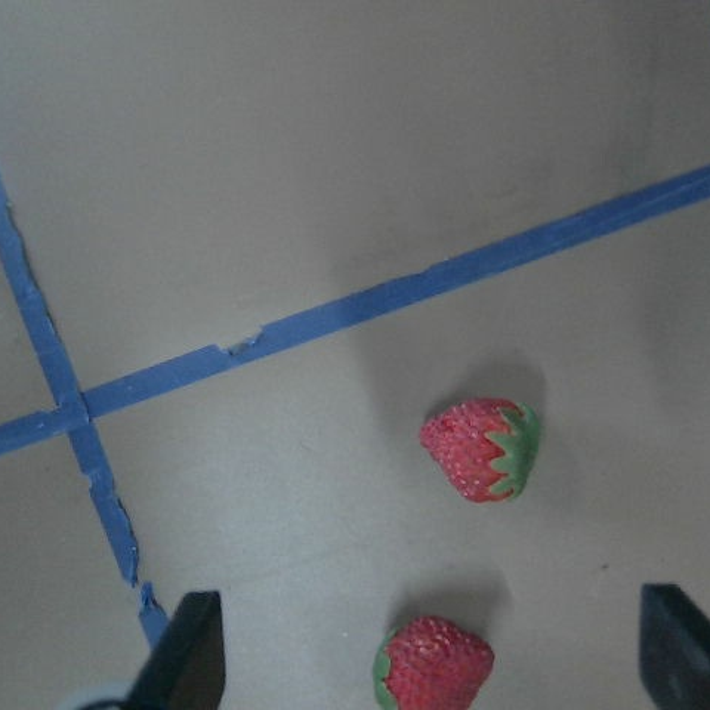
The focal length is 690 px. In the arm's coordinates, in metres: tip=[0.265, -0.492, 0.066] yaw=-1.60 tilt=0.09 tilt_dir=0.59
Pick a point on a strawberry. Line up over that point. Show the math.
Strawberry: at (434, 666)
Where the gripper would land: (424, 523)
Error right in the picture ≈ 0.001 m
Error up in the picture ≈ -0.039 m
Picture right, in the arm's axes = (cos(yaw), sin(yaw)) = (cos(-1.60), sin(-1.60)) = (-0.029, -1.000)
Picture up, in the arm's axes = (-sin(yaw), cos(yaw)) = (1.000, -0.029)
Move = error right * picture right + error up * picture up = 0.001 * (-0.029, -1.000) + (-0.039) * (1.000, -0.029) = (-0.039, 0.000) m
New position = tip + move = (0.265, -0.492) + (-0.039, 0.000) = (0.226, -0.492) m
Distance to move = sqrt((-0.039)^2 + 0.000^2) = 0.039 m
Lined up before the move (within 0.02 m)? 0.039 >= 0.02, so no
